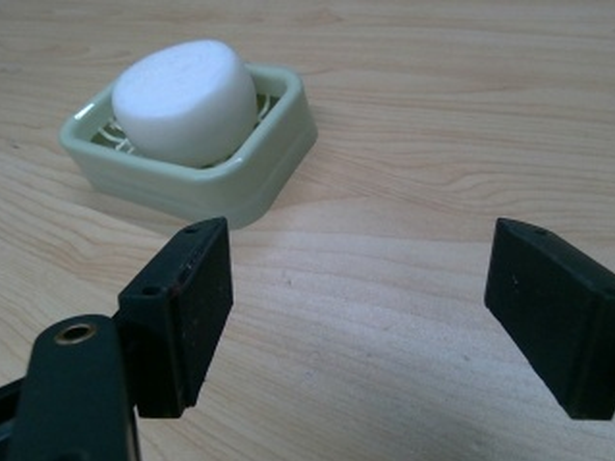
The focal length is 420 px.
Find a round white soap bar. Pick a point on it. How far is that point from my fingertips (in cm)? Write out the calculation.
Where the fingertips would meet: pixel (358, 255), depth ≈ 11.2 cm
Round white soap bar: pixel (186, 105), depth ≈ 18.2 cm
Forward = object depth - fingertip depth = 18.2 - 11.2 = 7.0 cm
Right of the fingertips ≈ -6.9 cm
Down from the fingertips ≈ -6.1 cm
Total distance = √(forward² + right² + down²) = √(7.0² + (-6.9)² + (-6.1)²) = 11.6 cm
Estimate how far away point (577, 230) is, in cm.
16.7
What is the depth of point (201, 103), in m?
0.183
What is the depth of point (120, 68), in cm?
32.4
